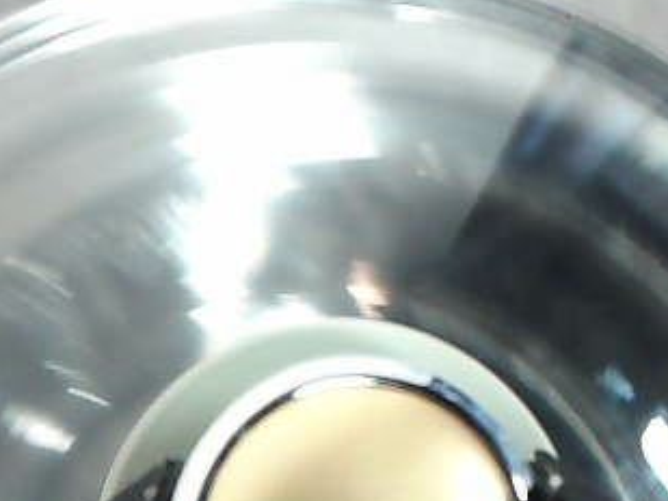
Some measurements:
closest between the point at 217,376 and the point at 647,184 = point at 217,376
Euclidean distance the point at 349,242 to the point at 524,165 (mm) = 40
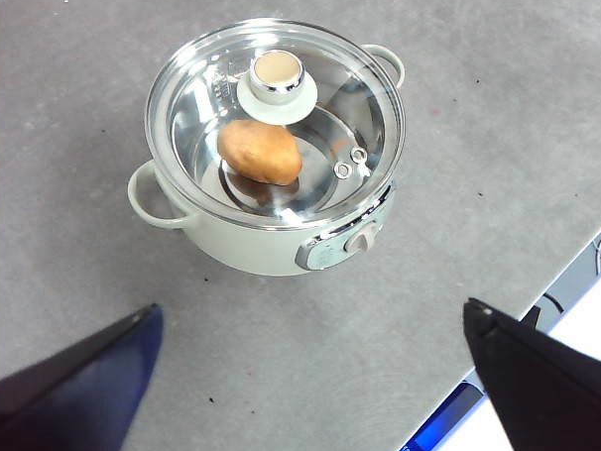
closest between the orange-brown potato at 259,151 and the pot at 278,225 = pot
Euclidean distance the point at 149,40 to the pot at 278,225 (mm) = 421
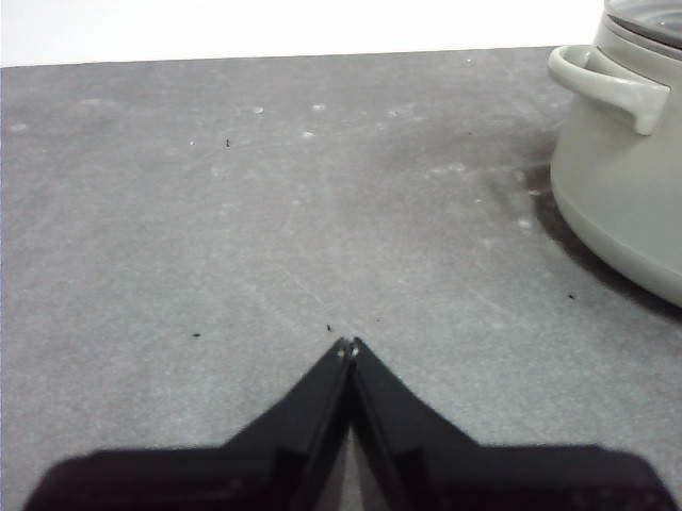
closest between the point at 92,467 and the pot at 628,160 = point at 92,467
Euclidean distance the point at 278,324 to the pot at 628,160 (mm) = 205
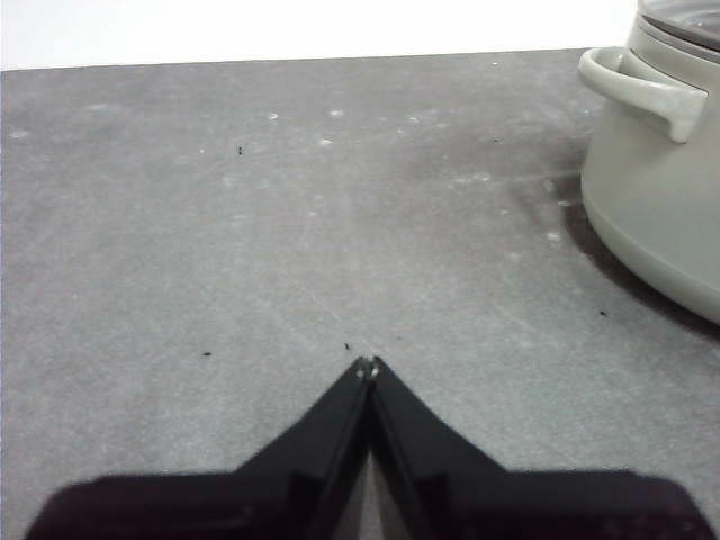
closest between the point at 498,144 and the pot at 659,191 = pot at 659,191
Euclidean distance the pot at 659,191 to the point at 498,144 (mm) = 229
